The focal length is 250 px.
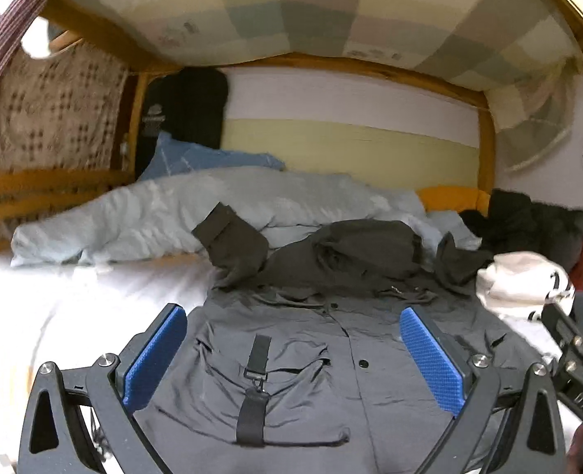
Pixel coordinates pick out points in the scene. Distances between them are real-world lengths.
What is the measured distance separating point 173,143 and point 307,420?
130.2 cm

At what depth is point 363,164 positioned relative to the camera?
1209mm

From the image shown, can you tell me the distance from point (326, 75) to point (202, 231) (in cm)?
100.5

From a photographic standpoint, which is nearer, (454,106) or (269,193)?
(269,193)

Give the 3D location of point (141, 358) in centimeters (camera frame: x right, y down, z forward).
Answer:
(-5.1, 4.1, 6.8)

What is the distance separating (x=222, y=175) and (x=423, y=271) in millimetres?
745

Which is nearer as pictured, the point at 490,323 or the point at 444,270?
the point at 490,323

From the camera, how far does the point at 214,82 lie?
1.070 meters

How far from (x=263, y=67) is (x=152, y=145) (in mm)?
721

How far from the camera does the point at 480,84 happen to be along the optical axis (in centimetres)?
86.8

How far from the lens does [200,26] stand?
64.2 centimetres

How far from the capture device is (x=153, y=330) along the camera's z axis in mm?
83

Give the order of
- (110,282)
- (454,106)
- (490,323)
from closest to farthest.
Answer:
1. (490,323)
2. (110,282)
3. (454,106)

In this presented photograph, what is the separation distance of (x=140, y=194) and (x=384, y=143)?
114.2 cm

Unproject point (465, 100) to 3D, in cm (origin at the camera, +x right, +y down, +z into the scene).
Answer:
(100.5, -78.0, 104.6)

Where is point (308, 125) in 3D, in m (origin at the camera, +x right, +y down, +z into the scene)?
(0.084, -0.554, 1.179)

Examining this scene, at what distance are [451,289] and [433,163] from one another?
3.035ft

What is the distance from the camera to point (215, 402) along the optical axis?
0.706ft

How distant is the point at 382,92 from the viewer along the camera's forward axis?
1119 mm

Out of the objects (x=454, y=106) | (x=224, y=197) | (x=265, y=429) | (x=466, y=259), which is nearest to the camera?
(x=265, y=429)

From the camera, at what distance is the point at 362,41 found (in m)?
0.760

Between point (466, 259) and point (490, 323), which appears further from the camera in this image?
point (466, 259)

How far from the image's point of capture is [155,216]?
73.0 cm
